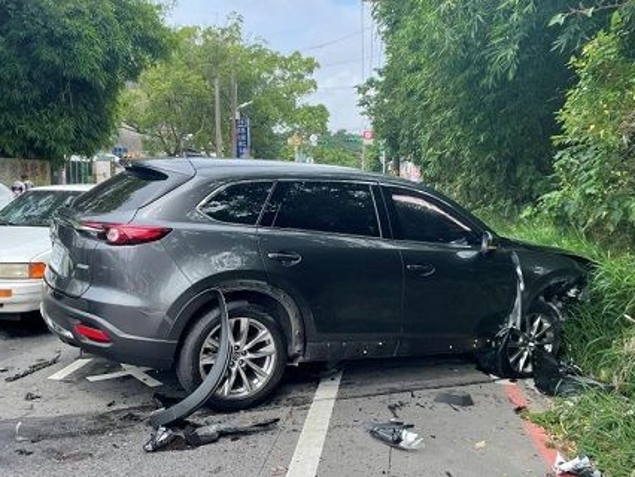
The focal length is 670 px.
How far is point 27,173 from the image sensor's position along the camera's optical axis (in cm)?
1911

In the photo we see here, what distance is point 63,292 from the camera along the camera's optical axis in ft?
15.2

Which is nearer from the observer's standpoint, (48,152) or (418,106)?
(418,106)

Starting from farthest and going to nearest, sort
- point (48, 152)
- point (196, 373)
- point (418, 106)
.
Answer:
point (48, 152), point (418, 106), point (196, 373)

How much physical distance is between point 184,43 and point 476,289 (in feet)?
132

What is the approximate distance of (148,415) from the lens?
4.48 metres

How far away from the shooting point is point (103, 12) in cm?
1721

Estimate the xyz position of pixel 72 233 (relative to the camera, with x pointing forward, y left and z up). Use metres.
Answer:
(4.66, 1.73, 0.04)

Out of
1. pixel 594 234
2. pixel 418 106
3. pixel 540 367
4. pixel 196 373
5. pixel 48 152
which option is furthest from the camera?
pixel 48 152

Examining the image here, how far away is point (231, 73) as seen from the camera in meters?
43.6

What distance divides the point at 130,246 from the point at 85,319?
601 millimetres

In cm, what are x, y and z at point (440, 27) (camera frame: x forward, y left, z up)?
(958, -172, 295)

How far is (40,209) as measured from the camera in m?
7.55

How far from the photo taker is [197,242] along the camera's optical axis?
440cm

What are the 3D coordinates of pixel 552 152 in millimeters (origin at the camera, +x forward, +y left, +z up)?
(10867, -3723, 1355)

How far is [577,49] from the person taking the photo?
8214 millimetres

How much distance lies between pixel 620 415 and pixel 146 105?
4198 cm

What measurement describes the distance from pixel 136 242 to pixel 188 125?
41280 mm

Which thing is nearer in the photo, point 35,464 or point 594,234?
point 35,464

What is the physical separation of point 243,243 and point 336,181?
38.0 inches

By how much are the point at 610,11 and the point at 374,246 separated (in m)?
4.68

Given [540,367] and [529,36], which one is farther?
[529,36]

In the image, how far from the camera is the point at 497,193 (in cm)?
1212
